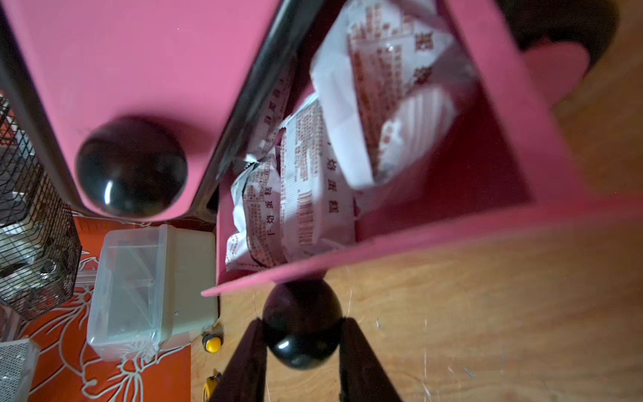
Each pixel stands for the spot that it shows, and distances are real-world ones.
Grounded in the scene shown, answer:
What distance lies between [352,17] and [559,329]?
0.136 meters

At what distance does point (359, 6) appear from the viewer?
0.068 m

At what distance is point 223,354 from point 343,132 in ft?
1.766

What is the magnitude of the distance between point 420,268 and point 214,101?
5.68 inches

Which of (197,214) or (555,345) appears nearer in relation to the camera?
(555,345)

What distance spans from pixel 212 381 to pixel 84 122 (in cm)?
56.2

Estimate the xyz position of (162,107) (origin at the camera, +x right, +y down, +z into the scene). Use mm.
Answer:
(-51, -28, 75)

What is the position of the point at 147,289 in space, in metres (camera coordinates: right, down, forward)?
(-0.329, 0.155, 0.454)

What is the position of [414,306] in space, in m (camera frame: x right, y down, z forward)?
(0.057, 0.061, 0.163)

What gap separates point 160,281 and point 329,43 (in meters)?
0.534

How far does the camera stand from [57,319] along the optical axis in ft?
2.104

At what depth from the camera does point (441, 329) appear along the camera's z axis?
0.489 ft

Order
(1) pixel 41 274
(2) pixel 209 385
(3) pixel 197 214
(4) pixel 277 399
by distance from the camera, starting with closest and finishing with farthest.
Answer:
(3) pixel 197 214, (4) pixel 277 399, (1) pixel 41 274, (2) pixel 209 385

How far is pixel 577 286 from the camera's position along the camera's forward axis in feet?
0.353

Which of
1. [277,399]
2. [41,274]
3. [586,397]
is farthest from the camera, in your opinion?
[41,274]

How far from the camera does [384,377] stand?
6.9 cm

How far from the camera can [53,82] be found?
60 mm

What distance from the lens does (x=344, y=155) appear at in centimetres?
7.5

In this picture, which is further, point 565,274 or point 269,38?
point 565,274

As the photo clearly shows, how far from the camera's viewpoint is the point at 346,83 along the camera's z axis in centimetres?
7.1

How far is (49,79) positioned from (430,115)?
0.331ft

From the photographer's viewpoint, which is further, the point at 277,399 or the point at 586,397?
the point at 277,399

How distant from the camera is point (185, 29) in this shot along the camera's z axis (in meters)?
0.059
